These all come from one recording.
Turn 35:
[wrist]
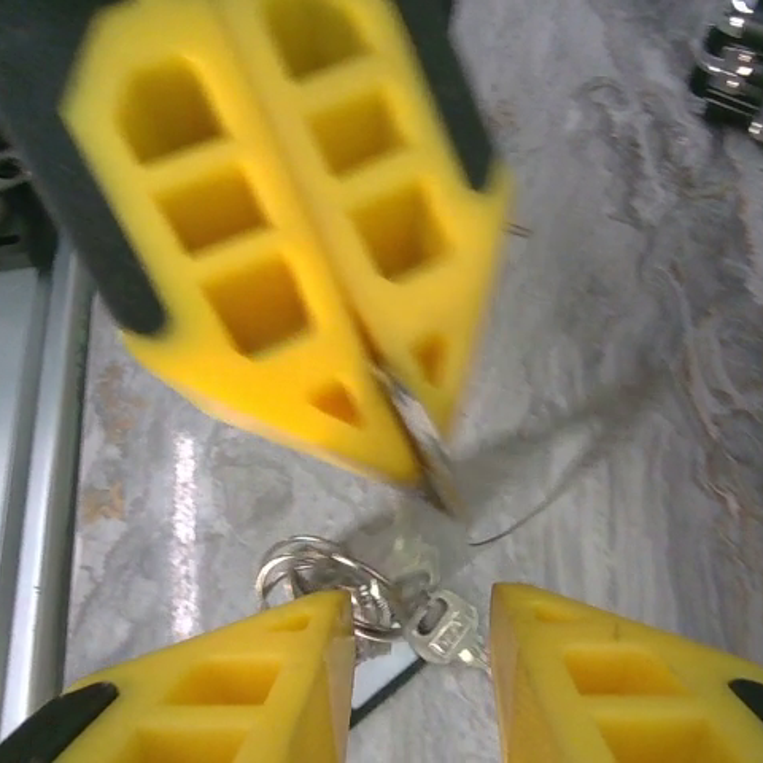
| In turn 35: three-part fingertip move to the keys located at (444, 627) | 0.9 cm right, 10.4 cm down, 9.6 cm forward |
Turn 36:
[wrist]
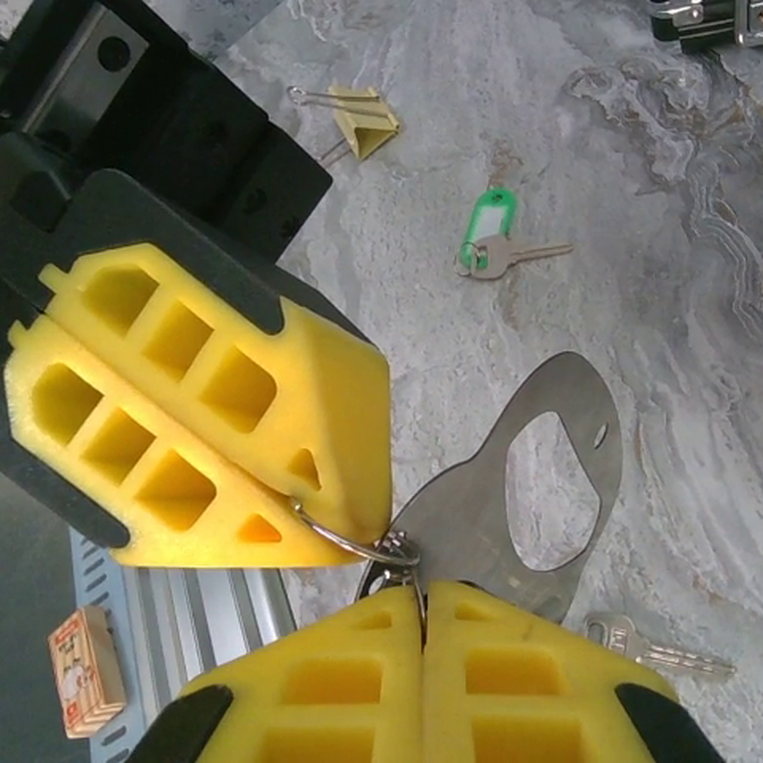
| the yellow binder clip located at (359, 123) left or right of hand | left |
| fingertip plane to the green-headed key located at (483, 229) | 27.0 cm |
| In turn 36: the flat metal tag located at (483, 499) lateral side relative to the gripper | right |
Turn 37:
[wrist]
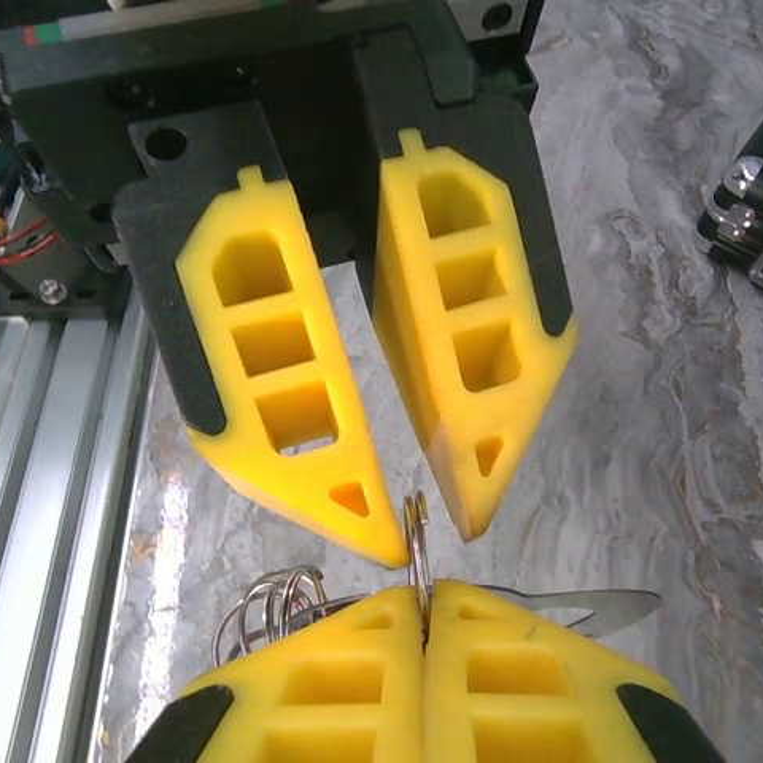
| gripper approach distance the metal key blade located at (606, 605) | 13.2 cm |
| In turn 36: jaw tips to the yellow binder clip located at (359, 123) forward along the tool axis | 36.5 cm |
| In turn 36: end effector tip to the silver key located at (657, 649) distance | 17.2 cm |
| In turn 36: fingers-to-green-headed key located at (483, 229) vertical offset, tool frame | 0.3 cm up |
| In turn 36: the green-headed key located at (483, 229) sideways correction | 3.6 cm right |
